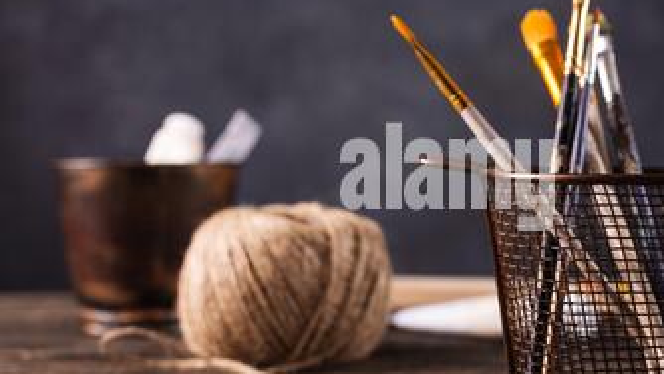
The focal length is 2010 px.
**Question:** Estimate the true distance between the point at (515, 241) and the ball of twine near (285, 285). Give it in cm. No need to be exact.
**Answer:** 21

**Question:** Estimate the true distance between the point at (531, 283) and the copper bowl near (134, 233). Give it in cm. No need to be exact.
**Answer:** 38

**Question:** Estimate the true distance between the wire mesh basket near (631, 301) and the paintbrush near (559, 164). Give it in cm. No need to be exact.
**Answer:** 6

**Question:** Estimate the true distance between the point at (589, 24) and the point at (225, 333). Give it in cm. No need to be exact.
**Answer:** 27

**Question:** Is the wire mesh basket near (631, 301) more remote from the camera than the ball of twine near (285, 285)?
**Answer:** No

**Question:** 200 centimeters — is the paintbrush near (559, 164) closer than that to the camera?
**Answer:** Yes

